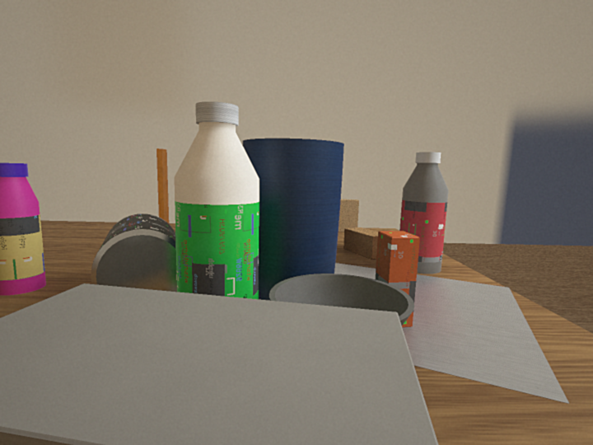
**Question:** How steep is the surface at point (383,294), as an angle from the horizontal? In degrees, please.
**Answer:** 60 degrees

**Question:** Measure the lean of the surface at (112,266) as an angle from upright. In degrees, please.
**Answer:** 0 degrees

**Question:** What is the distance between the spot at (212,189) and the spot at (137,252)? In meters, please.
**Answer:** 0.102 meters

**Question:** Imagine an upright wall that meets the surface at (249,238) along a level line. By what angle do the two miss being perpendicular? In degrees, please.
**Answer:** 90 degrees

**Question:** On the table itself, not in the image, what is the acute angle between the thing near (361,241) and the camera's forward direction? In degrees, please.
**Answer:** 26 degrees

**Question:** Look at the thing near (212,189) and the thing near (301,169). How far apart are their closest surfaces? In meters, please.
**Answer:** 0.013 meters

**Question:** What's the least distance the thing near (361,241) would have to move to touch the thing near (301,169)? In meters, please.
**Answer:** 0.146 meters

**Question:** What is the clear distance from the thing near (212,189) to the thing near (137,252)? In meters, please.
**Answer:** 0.016 meters

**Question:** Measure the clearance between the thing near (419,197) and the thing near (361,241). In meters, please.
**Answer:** 0.027 meters

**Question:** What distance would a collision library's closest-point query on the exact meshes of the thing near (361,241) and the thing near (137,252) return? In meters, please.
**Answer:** 0.264 meters

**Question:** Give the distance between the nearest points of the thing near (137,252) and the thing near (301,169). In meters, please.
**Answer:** 0.053 meters

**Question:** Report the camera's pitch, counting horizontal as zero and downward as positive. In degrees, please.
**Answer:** 9 degrees

